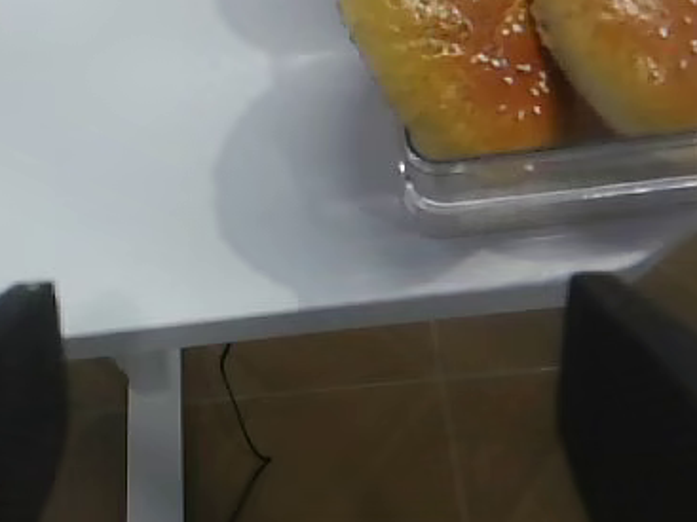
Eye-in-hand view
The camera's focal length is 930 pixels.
the surface at (x=669, y=139) or the surface at (x=397, y=190) nearer camera ... the surface at (x=669, y=139)
closer to viewer the surface at (x=585, y=409) vs the surface at (x=135, y=114) ... the surface at (x=585, y=409)
straight-line distance the surface at (x=578, y=198) to the surface at (x=397, y=190) ... 6.5 cm
camera-to-surface at (x=578, y=198) distance ... 27.4 cm
